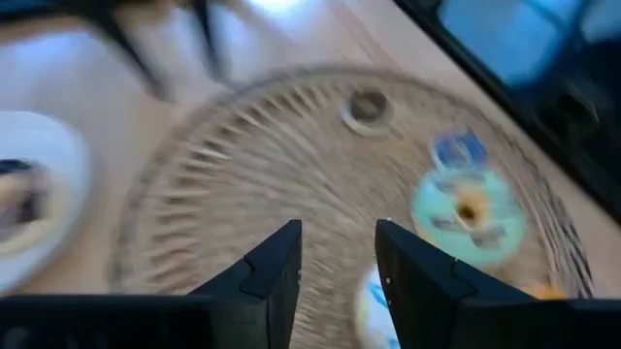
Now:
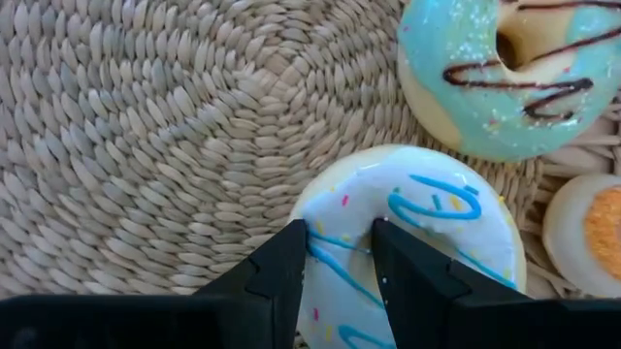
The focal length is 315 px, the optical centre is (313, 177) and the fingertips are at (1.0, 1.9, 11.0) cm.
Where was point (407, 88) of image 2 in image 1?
[417, 227]
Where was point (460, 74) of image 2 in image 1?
[441, 224]
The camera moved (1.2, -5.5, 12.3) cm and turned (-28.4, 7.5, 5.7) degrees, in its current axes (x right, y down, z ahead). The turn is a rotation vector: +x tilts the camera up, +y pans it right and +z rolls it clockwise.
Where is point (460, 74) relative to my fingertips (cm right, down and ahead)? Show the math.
Match in image 1: (441, 224)
Lens distortion: small
Corrected for the turn = (441, 224) rotated by (28.4, -7.5, -5.7) degrees = (397, 53)
Shift in x = 397 - 460 = -63 px
Pixels from centre = 397 - 313 = 84 px
Depth = (focal length * move right - pixels from centre * move ahead) / shift = (315 * 1.2 - 84 * 12.3) / (-63) = (378 - 1033.2) / (-63) = -655.2 / (-63) = 10.4 cm
Right of the camera = (x - centre x) * depth / focal length = (460 - 313) * 10.4 / 315 = 4.9 cm
Down from the camera = (y - centre y) * depth / focal length = (74 - 177) * 10.4 / 315 = -3.4 cm
Offset = (right, down, depth) - fingertips = (4.9, -3.4, 10.4) - (1.0, 1.9, 11.0) = (3.9, -5.3, -0.6) cm
Between the fingers? no
